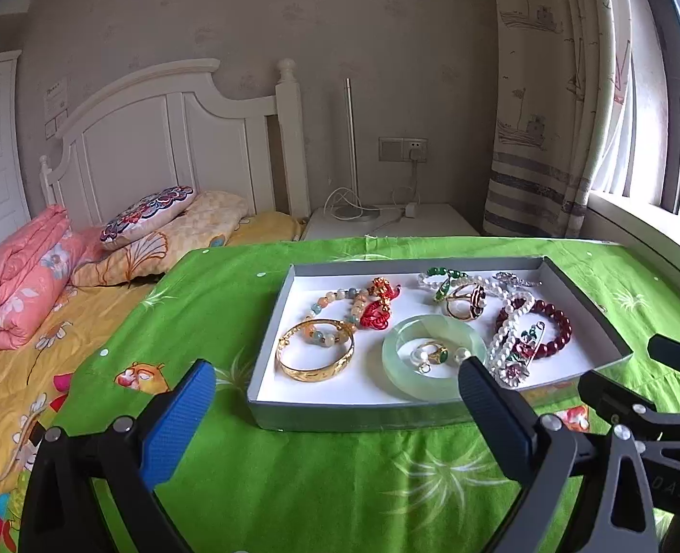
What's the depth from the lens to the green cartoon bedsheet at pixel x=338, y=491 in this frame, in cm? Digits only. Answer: 13
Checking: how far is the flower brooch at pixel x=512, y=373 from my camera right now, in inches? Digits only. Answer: 7
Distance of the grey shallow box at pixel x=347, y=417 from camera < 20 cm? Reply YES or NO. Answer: YES
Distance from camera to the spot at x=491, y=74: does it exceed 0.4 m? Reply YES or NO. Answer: YES
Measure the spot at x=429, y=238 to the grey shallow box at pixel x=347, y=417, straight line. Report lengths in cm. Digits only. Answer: 31
